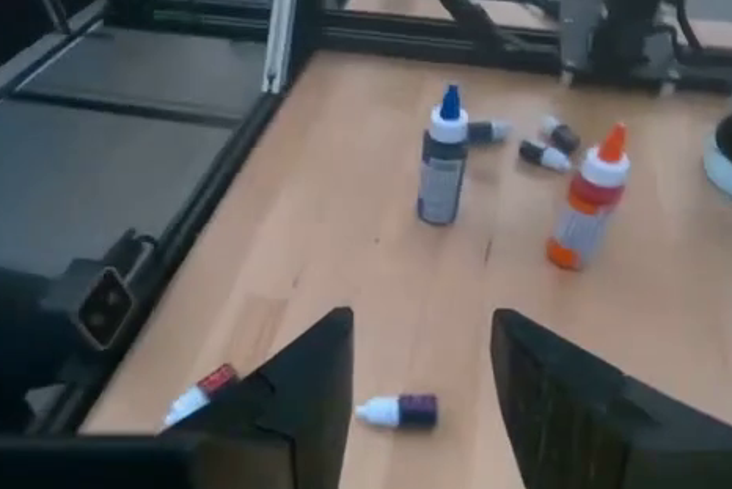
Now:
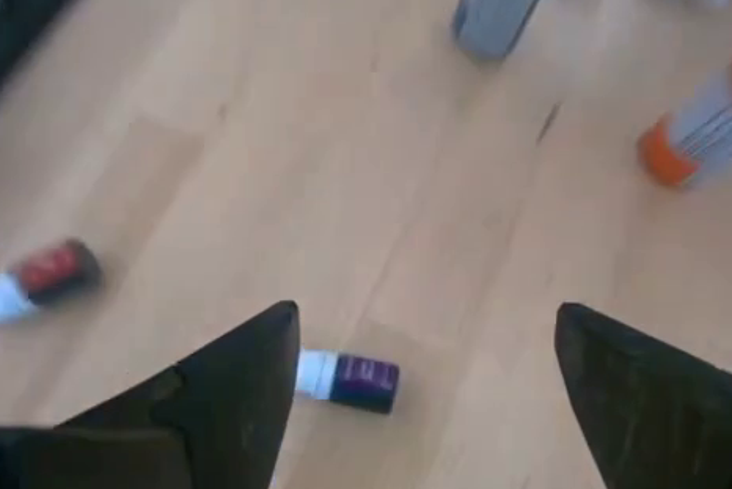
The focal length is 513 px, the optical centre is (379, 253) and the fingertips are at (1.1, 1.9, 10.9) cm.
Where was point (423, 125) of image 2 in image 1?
[414, 266]
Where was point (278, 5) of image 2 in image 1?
[315, 219]
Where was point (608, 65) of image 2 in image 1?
[514, 212]
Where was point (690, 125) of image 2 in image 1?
[562, 230]
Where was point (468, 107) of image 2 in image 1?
[438, 252]
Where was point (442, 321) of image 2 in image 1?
[455, 372]
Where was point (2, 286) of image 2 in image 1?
[193, 395]
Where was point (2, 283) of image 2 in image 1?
[192, 393]
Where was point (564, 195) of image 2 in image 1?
[510, 287]
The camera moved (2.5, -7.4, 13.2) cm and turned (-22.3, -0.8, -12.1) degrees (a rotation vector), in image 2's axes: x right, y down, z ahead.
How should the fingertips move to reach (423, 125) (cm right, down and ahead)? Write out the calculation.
Same point in image 1: (414, 266)
Lens distortion: small
Without the rotation = (414, 266) rotated by (22.3, 0.8, 12.1) degrees = (442, 68)
Disparity in y = 68 − 125 = -57 px
Pixels from centre = 68 − 253 = -185 px
Depth = (focal length × move down − pixels from centre × move ahead) / disparity = (513 × (-7.4) − (-185) × 13.2) / (-57) = (-3796.2 − (-2442)) / (-57) = -1354.2 / (-57) = 23.8 cm
Right of the camera = (x − centre x) × depth / focal length = (423 − 379) × 23.8 / 513 = 2.0 cm
Down from the camera = (y − centre y) × depth / focal length = (125 − 253) × 23.8 / 513 = -5.9 cm
Offset = (right, down, depth) − fingertips = (2.0, -5.9, 23.8) − (1.1, 1.9, 10.9) = (0.9, -7.8, 12.9) cm
Would closing now pinch that exact spot? no
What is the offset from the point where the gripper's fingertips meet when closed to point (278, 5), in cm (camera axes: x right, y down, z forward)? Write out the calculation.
Same point in image 1: (315, 219)
Lens distortion: small
Without the rotation = (315, 219) rotated by (22.3, 0.8, 12.1) degrees = (348, -11)
Disparity in x = 348 − 278 = 70 px
Pixels from centre = 348 − 379 = -31 px
Depth = (focal length × move right − pixels from centre × move ahead) / disparity = (513 × 2.5 − (-31) × 13.2) / 70 = (1282.5 − (-409.2)) / 70 = 1691.7 / 70 = 24.2 cm
Right of the camera = (x − centre x) × depth / focal length = (278 − 379) × 24.2 / 513 = -4.8 cm
Down from the camera = (y − centre y) × depth / focal length = (5 − 253) × 24.2 / 513 = -11.7 cm
Offset = (right, down, depth) − fingertips = (-4.8, -11.7, 24.2) − (1.1, 1.9, 10.9) = (-5.9, -13.6, 13.3) cm
Would closing now pinch that exact spot? no
